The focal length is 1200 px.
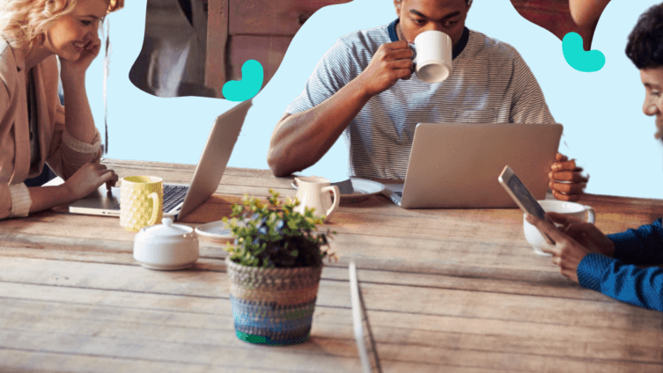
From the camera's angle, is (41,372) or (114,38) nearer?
(41,372)

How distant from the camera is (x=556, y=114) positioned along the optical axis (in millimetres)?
3480

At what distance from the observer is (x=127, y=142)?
11.6ft

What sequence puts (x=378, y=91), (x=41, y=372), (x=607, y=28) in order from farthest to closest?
(x=607, y=28), (x=378, y=91), (x=41, y=372)

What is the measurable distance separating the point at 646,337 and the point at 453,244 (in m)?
0.46

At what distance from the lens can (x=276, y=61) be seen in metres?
3.88

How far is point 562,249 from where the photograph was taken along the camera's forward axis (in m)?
1.86

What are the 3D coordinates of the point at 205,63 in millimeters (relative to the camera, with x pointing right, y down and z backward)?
(-448, -438, -4237)

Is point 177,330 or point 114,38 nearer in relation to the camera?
point 177,330

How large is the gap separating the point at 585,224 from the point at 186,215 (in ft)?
2.23

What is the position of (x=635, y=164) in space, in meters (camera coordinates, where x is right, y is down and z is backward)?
(0.84, -0.06, -3.44)

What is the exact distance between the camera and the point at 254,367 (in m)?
1.43

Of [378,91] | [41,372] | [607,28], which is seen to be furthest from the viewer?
[607,28]

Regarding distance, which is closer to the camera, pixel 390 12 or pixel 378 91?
pixel 378 91

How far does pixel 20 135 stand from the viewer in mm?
2215

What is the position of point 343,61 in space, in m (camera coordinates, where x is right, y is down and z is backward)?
(0.03, -0.28, -2.68)

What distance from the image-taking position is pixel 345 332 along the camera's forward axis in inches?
62.3

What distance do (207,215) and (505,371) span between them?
0.81 meters

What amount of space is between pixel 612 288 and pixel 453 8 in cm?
93

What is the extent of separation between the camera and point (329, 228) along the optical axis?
2.09 metres

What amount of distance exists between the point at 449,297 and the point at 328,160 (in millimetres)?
1374

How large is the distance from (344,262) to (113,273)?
14.6 inches

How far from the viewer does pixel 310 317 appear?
1.53 metres
